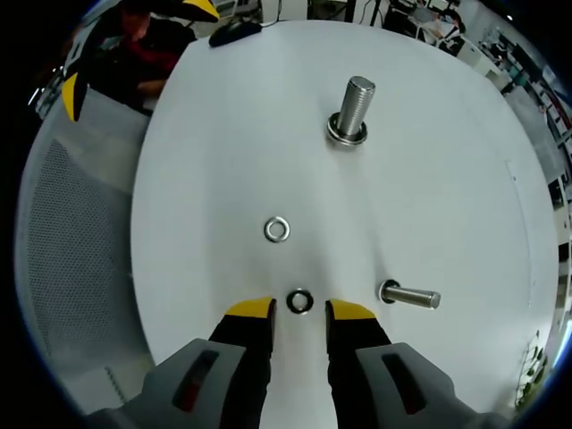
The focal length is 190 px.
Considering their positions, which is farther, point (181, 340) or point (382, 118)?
point (382, 118)

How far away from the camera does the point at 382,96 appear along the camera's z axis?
0.178 meters

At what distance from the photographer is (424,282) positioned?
125mm

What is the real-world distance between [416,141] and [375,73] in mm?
130

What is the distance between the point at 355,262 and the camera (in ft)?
0.432

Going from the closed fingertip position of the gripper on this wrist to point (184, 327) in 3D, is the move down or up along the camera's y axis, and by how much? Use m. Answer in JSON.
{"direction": "down", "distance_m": 0.028}

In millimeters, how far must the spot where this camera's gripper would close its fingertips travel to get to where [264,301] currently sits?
36

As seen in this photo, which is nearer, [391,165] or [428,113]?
[391,165]

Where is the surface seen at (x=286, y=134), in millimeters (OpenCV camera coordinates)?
(-6, -77, 161)

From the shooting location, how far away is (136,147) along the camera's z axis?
0.172 metres

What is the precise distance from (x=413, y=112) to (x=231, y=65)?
10.17 inches

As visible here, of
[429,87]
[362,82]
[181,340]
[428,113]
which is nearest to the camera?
[362,82]

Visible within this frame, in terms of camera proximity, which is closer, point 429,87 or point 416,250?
point 416,250

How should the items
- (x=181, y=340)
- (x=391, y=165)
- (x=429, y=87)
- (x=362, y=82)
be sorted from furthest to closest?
(x=429, y=87) > (x=391, y=165) > (x=181, y=340) > (x=362, y=82)

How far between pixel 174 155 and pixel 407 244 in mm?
232

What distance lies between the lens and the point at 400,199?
0.144 metres

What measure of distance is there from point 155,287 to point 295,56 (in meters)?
0.329

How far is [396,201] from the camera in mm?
143

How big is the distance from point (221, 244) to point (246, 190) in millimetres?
46

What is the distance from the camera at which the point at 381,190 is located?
14.6cm

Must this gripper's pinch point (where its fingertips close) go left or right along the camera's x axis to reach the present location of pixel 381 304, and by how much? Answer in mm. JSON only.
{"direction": "right", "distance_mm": 63}

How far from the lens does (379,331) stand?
0.068 meters

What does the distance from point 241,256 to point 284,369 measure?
0.311 feet

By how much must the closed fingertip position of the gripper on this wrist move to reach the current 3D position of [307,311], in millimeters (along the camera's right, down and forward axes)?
(7, 4, -3)

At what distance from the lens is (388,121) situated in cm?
16.7

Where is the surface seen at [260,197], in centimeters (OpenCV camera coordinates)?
(-2.5, -1.6, 14.5)

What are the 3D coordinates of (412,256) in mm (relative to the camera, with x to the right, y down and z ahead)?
(98, 31, 131)
